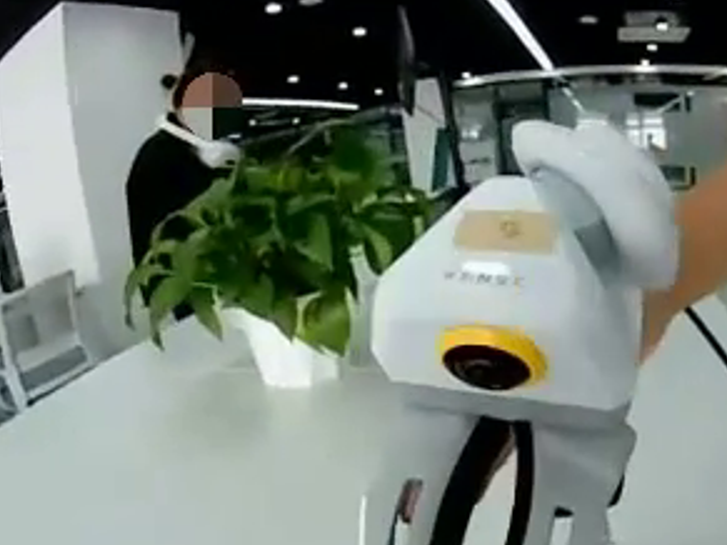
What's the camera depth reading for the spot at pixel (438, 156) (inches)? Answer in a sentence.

It's roughly 76.7 inches from the lens.

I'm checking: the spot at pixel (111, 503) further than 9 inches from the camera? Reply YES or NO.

YES

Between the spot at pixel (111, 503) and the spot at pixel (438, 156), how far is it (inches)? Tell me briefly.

67.2 inches or so.

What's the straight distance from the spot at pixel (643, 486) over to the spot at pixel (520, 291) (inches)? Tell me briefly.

Estimated: 14.1 inches.

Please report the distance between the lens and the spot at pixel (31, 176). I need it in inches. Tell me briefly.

Somewhere near 113.0 inches.

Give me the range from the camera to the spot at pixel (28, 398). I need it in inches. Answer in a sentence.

I'd say 77.6 inches.

